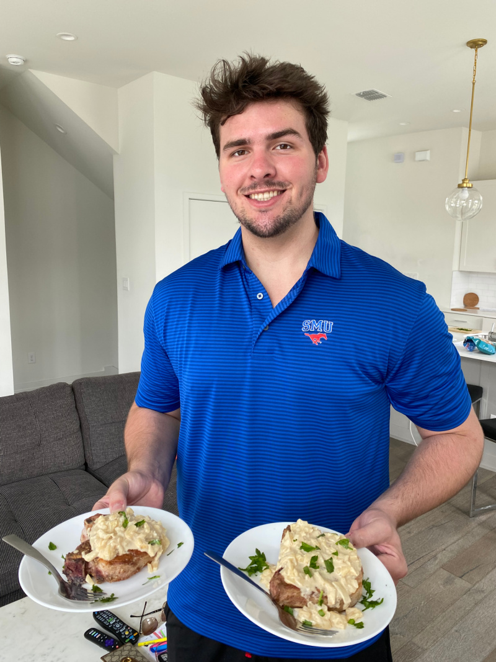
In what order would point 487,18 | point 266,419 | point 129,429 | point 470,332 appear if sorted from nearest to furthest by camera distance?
point 266,419, point 129,429, point 487,18, point 470,332

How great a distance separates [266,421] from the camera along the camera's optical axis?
106cm

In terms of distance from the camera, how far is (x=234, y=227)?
505cm

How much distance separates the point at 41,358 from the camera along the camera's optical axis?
6.18 metres

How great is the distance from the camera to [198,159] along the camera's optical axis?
15.1ft

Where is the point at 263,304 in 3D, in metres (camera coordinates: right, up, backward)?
(0.03, 0.06, -1.12)

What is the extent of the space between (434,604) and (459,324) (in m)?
4.12

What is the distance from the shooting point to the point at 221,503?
1.11 meters

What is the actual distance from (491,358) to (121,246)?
346 centimetres

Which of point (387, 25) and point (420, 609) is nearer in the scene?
point (420, 609)

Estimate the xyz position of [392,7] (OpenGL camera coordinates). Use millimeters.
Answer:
(868, 1937, -3059)

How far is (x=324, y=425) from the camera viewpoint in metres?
1.04

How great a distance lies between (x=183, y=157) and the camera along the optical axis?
4.50m

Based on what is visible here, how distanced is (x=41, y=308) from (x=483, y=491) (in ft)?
16.5

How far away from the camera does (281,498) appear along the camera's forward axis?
3.51 ft

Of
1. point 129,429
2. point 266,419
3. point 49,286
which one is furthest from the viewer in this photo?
point 49,286

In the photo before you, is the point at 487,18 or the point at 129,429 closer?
the point at 129,429

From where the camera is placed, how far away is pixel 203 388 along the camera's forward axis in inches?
43.7

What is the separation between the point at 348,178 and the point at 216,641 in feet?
22.5

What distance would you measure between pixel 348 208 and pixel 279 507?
660cm

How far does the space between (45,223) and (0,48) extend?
2.46m

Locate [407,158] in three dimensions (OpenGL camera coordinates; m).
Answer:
(2.01, 2.18, -6.45)

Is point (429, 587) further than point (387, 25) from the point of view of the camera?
No
